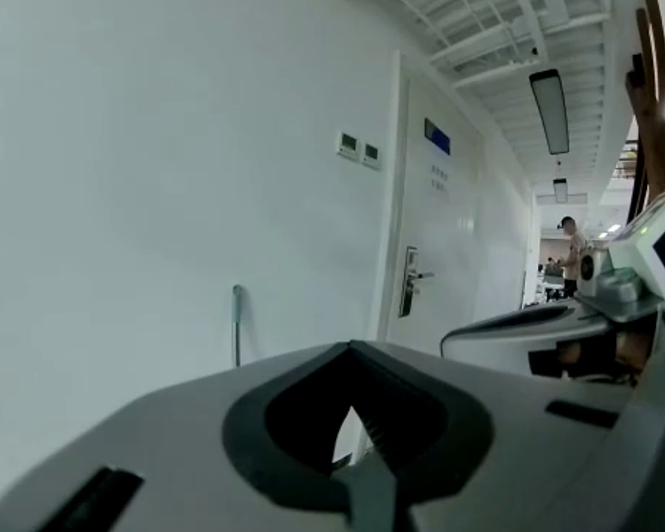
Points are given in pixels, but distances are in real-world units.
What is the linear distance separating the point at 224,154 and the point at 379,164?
0.582 meters

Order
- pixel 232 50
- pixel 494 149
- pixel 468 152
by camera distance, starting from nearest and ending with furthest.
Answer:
pixel 232 50
pixel 468 152
pixel 494 149

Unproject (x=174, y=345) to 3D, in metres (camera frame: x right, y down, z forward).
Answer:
(-0.410, 0.218, 0.519)

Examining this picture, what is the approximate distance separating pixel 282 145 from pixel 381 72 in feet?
2.128

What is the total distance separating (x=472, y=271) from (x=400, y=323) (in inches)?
33.99

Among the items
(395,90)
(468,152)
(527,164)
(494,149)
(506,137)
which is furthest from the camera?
(527,164)

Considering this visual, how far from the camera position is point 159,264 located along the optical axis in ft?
1.568

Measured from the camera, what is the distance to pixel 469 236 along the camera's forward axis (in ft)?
4.531

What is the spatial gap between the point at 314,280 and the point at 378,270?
29.4cm

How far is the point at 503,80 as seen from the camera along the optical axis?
1114 millimetres

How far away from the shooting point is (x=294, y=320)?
71.6 centimetres

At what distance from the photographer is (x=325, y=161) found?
0.694m

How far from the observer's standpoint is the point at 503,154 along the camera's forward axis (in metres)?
1.837

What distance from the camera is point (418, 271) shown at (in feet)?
3.483

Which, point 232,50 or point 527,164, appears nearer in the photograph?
point 232,50

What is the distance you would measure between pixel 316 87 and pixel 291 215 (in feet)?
1.541

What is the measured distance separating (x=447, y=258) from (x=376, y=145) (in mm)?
801

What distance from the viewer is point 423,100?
94.5 cm

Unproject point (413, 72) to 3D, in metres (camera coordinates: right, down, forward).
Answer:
(0.429, -1.036, 0.879)

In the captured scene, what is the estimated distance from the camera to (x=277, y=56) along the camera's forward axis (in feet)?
1.735

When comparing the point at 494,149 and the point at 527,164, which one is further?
the point at 527,164

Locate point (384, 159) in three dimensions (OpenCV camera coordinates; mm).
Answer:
(211, -437, 832)
